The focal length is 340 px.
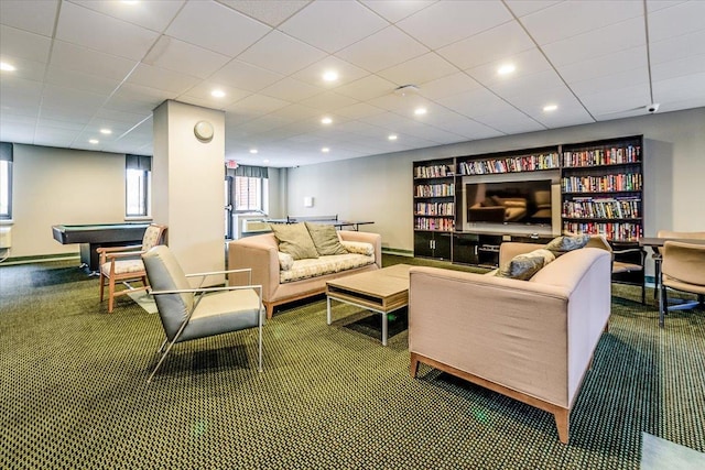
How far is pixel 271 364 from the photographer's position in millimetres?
2418

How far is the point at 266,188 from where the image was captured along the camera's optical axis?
412 inches

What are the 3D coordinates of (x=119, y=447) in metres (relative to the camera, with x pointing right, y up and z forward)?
(-1.09, -1.00, 1.59)

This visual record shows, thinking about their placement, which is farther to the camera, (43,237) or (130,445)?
(43,237)

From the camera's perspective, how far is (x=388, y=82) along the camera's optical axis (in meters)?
3.43

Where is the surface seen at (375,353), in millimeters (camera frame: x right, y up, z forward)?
(174, -918, 2621)

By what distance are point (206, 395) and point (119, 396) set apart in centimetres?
51

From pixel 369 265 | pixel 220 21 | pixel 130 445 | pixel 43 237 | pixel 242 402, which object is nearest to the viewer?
pixel 130 445

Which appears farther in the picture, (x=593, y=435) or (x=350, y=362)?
(x=350, y=362)

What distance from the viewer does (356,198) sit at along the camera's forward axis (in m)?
8.71

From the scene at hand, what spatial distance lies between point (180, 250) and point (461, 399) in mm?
3529

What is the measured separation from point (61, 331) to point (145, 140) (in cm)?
435

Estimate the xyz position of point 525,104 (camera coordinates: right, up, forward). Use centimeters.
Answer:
(214, 162, 419)

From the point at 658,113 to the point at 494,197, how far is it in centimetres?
242

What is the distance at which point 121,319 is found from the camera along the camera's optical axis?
341 centimetres

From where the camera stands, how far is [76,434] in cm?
168

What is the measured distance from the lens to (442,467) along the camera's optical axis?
1.46 metres

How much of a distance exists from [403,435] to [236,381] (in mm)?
1134

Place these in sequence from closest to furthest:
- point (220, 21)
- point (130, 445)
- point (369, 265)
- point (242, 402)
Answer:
point (130, 445) < point (242, 402) < point (220, 21) < point (369, 265)

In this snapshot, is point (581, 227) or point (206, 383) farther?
point (581, 227)

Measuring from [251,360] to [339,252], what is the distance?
2242mm

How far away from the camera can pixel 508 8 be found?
7.10ft

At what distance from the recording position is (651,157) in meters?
4.68
